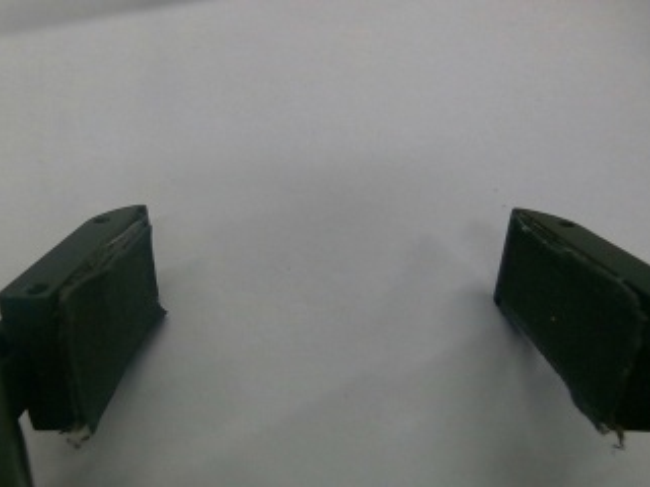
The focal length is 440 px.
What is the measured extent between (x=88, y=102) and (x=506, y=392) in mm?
141

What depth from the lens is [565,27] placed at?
0.174m

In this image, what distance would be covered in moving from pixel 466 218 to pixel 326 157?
4.2 centimetres

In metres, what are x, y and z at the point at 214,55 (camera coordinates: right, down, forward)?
(-0.039, -0.065, 0.150)

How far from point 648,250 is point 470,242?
0.040 metres

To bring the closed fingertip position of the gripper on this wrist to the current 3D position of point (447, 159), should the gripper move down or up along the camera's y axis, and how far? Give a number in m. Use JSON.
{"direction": "up", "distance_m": 0.031}

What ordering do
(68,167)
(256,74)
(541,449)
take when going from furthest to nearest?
1. (256,74)
2. (68,167)
3. (541,449)

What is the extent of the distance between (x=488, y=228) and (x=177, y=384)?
82mm

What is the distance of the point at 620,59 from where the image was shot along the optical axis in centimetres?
16.3

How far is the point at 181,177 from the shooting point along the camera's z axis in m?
0.119

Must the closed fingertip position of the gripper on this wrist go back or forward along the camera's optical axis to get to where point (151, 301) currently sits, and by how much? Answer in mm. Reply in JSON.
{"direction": "back", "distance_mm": 24}

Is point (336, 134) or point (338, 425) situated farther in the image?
point (336, 134)

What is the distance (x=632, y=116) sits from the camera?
0.479 ft

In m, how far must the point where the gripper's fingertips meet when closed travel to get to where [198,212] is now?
0.039

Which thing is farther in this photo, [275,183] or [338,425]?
[275,183]

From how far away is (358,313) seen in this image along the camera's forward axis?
106 mm

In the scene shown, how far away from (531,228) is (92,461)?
9.2 cm

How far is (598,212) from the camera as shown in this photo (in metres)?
0.113

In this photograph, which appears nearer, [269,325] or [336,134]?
[269,325]

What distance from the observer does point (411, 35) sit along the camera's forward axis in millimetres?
164

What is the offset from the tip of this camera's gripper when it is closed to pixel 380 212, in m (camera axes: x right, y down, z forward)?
(0.011, -0.015, 0.005)

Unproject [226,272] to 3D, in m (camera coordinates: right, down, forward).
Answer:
(-0.024, 0.007, 0.105)

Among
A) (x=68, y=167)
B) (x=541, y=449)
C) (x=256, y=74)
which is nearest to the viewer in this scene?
(x=541, y=449)

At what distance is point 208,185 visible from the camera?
118 millimetres

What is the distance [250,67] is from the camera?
14.7cm

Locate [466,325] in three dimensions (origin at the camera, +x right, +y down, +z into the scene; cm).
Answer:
(3.2, 1.9, 10.3)

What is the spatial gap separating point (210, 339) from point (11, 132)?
0.090 m
